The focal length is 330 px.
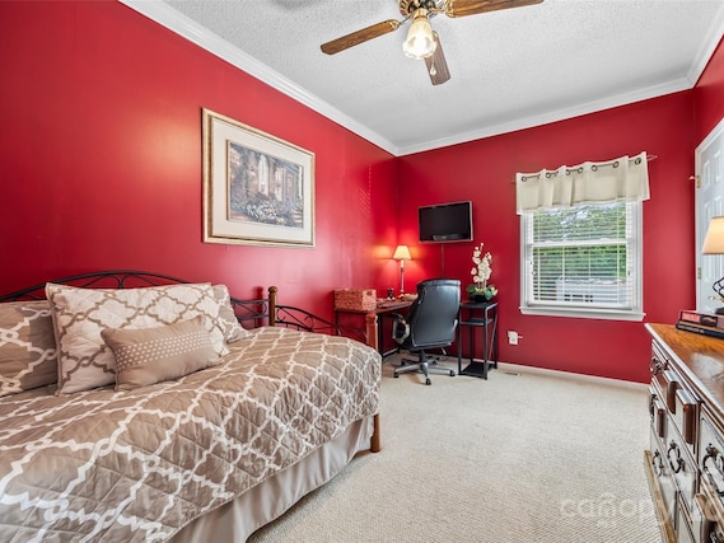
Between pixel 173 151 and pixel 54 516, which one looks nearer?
pixel 54 516

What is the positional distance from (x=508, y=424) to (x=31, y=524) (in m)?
2.42

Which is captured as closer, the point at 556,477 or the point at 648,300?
the point at 556,477

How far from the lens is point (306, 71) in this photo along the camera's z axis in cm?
274

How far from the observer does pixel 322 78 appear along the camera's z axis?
2.83 metres

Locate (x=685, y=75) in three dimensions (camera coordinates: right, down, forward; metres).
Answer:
(2.70, -1.63, 2.63)

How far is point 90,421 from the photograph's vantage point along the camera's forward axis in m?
1.05

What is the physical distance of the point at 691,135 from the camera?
2690mm

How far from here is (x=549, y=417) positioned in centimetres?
240

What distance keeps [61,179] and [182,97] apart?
90cm

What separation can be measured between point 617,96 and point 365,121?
244 cm

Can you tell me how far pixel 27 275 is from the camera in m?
1.69

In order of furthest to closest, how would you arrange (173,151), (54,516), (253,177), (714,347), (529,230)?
(529,230) > (253,177) > (173,151) > (714,347) > (54,516)

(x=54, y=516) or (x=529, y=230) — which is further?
(x=529, y=230)

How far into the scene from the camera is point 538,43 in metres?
2.31

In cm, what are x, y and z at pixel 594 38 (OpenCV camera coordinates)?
(163, -163, 224)

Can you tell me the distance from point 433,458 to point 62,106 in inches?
109

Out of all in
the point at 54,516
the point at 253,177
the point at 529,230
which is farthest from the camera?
the point at 529,230

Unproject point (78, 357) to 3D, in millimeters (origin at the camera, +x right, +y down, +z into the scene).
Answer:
(-1151, 352, 1408)

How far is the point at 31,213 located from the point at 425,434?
2520 mm

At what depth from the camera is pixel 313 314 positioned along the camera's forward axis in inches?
125

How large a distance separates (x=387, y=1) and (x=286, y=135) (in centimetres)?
133

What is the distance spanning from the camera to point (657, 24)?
209 centimetres
